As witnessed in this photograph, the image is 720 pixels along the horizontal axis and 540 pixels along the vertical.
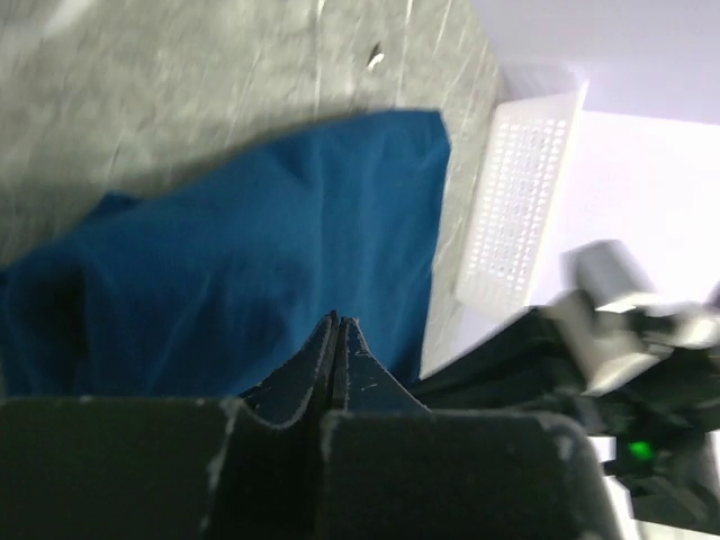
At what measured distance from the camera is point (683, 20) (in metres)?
0.340

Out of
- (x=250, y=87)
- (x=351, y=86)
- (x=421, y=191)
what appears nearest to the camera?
(x=250, y=87)

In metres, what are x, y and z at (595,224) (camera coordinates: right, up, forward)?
(0.409, 0.083, 0.753)

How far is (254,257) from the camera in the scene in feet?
0.500

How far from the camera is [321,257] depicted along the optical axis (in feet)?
0.635

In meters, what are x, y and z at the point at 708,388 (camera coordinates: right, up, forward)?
(0.206, -0.068, 0.256)

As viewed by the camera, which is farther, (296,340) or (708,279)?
(708,279)

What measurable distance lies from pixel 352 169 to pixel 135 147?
3.91 inches

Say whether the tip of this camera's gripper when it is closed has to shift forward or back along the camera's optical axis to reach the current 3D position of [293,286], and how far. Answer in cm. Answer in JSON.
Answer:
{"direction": "forward", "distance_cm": 2.5}

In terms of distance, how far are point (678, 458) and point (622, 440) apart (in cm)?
3.3

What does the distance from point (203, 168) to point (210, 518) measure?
4.95 inches

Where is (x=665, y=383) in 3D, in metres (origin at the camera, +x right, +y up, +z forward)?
(0.186, -0.067, 0.264)

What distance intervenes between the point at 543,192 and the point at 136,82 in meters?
0.532

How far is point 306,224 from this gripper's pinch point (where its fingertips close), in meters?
0.046

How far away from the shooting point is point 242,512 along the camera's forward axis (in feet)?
0.137

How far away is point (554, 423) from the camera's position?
0.107 ft

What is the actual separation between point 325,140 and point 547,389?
0.571 feet

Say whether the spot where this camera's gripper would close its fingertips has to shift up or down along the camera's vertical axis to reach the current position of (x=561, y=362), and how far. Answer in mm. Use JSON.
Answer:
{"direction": "down", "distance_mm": 32}

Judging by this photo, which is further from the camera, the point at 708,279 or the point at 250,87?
the point at 708,279

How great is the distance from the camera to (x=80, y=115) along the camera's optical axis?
0.101 metres

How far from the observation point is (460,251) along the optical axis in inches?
24.55

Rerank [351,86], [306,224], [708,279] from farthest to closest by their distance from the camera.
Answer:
[708,279] > [351,86] > [306,224]

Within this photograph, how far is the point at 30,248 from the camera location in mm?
99

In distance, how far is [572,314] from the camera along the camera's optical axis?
0.811ft

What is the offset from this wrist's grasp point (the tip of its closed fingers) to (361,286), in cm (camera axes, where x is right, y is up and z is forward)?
(0.8, 1.1, 8.4)

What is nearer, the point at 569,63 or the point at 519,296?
the point at 569,63

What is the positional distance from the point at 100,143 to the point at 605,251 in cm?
22.9
